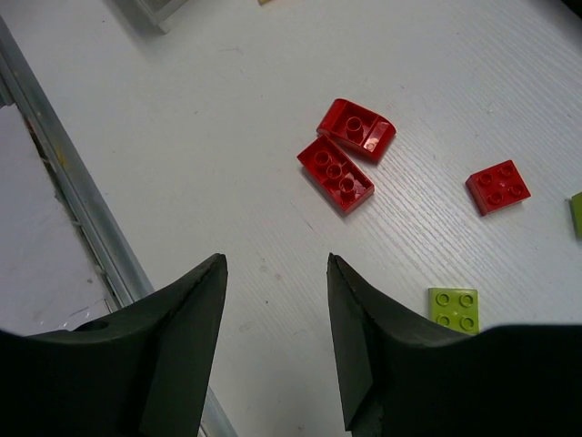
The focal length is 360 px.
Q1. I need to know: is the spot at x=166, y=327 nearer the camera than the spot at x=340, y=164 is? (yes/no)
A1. yes

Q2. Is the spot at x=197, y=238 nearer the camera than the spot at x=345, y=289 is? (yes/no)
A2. no

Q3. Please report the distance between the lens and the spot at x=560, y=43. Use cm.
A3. That's 29.2 cm.

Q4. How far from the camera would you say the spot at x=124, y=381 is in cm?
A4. Looks like 6.1 cm.

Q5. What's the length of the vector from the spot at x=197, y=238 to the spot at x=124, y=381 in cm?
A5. ~28.8 cm

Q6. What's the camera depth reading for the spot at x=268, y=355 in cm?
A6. Roughly 30.4 cm.

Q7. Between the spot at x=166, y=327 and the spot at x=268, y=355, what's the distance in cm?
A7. Estimated: 24.0 cm.

